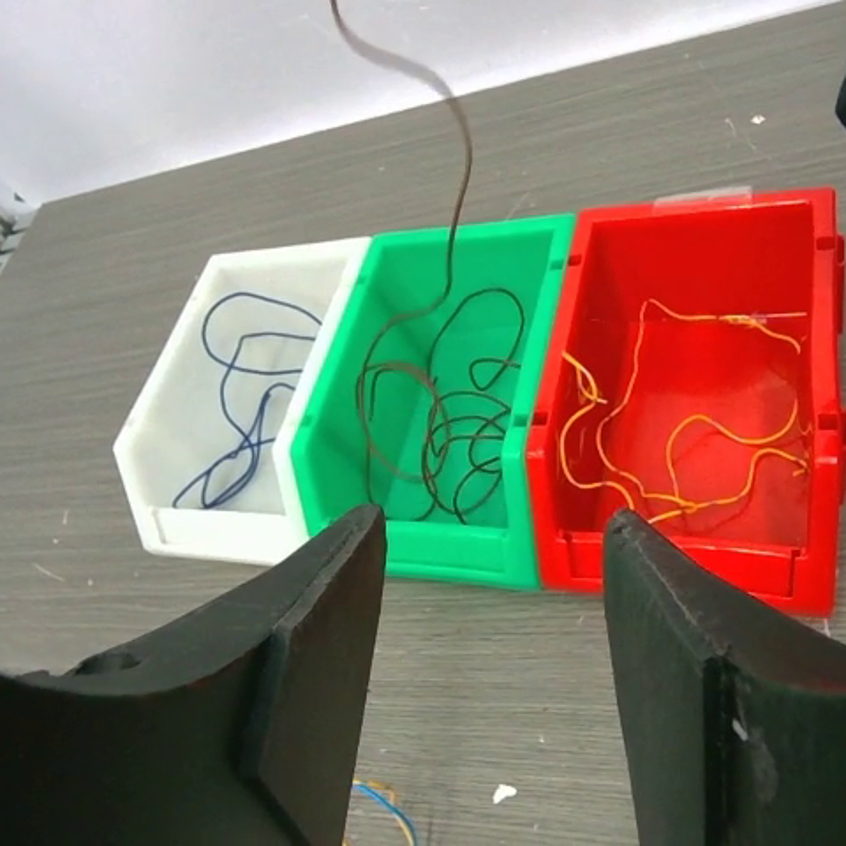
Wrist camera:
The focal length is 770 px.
If you ran np.fliplr on the photo, which side would the white bin near (178, 436) appear on, right or left?
=> Right
If I poke the white bin near (178, 436) on its right side, will it slide toward the centre of the photo?
=> No
